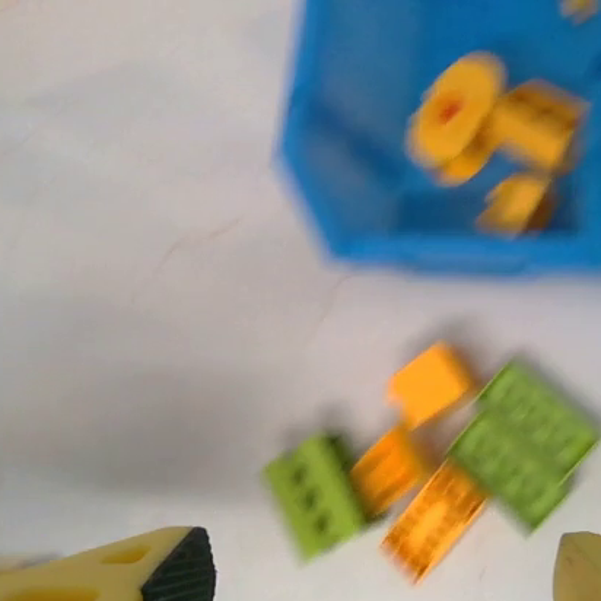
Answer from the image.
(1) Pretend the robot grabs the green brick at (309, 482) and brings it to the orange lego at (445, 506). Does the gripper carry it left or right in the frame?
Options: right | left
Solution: right
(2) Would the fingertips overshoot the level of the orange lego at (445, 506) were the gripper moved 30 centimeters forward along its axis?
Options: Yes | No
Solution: Yes
